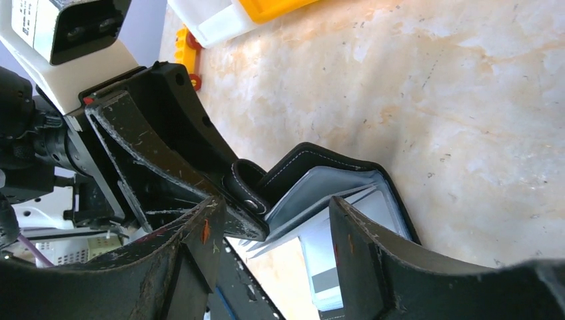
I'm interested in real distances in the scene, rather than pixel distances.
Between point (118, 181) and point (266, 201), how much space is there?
0.093 meters

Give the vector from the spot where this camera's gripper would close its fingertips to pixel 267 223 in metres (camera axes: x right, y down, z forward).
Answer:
(-0.006, 0.018, 0.031)

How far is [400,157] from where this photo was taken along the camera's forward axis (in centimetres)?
18.9

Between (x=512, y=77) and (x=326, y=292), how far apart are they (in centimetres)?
18.4

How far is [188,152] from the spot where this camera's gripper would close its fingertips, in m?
0.083

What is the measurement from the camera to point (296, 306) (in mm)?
261

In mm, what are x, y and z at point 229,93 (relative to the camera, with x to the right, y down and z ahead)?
(-69, -88, 373)

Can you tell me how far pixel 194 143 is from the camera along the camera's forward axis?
195 millimetres

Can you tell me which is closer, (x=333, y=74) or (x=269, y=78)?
(x=333, y=74)

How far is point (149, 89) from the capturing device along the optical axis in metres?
0.180

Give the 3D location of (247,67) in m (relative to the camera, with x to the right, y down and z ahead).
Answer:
(-0.042, -0.112, 0.340)

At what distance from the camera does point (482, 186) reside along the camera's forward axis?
0.499ft

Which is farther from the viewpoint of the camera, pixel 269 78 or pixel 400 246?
pixel 269 78

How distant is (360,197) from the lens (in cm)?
19.3

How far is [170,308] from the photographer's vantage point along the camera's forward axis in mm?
81

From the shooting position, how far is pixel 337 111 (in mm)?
231

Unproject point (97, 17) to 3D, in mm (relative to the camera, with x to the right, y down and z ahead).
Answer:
(-91, -71, 141)

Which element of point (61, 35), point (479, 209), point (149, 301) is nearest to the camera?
point (149, 301)

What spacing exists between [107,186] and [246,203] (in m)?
0.088

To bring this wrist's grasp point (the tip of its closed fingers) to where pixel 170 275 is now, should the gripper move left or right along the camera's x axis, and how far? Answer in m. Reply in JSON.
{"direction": "left", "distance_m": 0.028}

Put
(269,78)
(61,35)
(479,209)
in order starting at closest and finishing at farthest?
(61,35) < (479,209) < (269,78)

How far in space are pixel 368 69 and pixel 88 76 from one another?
0.180 meters

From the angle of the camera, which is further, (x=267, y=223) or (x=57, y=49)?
(x=267, y=223)

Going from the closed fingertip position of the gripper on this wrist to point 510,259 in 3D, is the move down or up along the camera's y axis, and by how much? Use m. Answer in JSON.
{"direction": "down", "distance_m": 0.028}

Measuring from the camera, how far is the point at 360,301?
0.315 ft

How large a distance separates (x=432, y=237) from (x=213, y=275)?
128 mm

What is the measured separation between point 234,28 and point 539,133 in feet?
0.887
